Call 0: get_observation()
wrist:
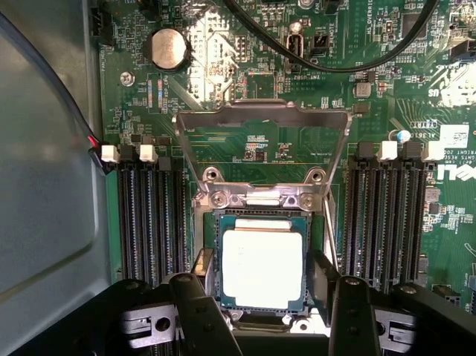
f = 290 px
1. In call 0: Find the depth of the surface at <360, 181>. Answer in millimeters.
It's roughly 148 mm from the lens.
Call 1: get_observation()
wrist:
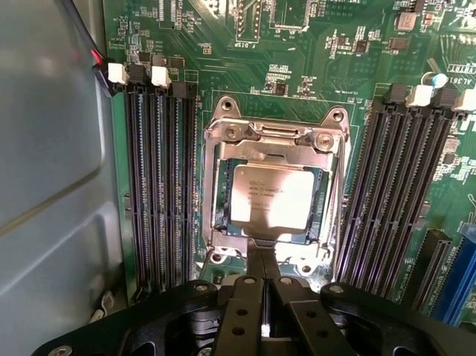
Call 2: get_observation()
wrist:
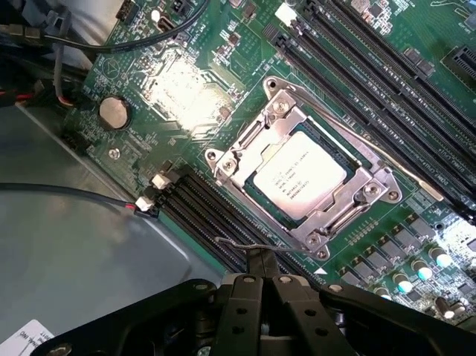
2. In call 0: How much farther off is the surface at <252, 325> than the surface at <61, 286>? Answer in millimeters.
The gap is 25 mm.
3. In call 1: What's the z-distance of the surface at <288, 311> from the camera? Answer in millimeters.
Approximately 88 mm.
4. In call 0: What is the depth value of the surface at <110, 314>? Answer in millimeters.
86 mm.
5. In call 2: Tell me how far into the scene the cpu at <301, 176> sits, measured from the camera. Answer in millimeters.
About 168 mm from the camera.
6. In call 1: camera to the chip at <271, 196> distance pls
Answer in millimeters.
Maybe 157 mm.
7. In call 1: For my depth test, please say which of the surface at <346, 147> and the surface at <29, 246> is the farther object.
The surface at <346, 147> is more distant.
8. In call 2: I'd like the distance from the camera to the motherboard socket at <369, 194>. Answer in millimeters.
164 mm from the camera.
